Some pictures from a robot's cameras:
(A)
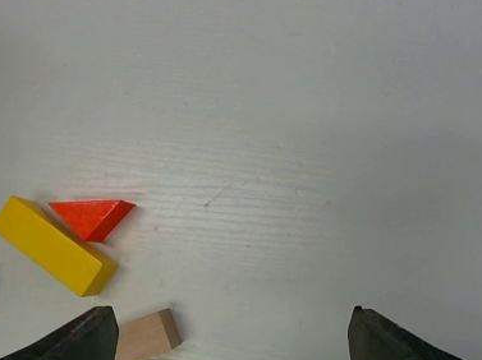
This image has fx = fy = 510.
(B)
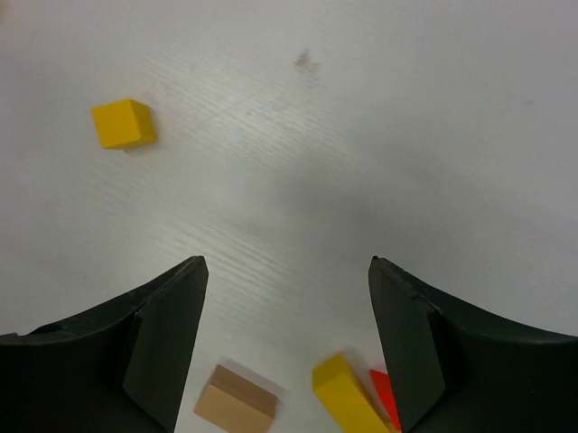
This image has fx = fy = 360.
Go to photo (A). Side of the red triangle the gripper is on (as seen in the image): right
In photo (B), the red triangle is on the right.
